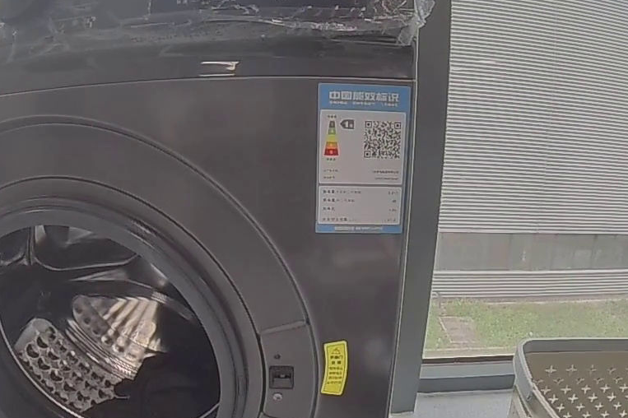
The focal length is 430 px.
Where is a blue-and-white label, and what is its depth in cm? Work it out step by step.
Location: (360, 138)
Opposite edges: (360, 232), (364, 84)
Size in the image = √((364 - 360)² + (232 - 84)²) = 148 px
Actual size ≈ 11.0 cm
Depth = focal length × actual size / size in the image = 430 × 11.0 / 148 = 32.0 cm
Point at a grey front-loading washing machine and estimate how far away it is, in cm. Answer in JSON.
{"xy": [124, 155], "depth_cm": 31.1}
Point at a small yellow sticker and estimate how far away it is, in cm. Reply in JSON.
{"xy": [333, 384], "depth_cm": 36.8}
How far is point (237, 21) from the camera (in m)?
0.270
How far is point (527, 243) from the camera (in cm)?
102.4
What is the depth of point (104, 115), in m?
0.298
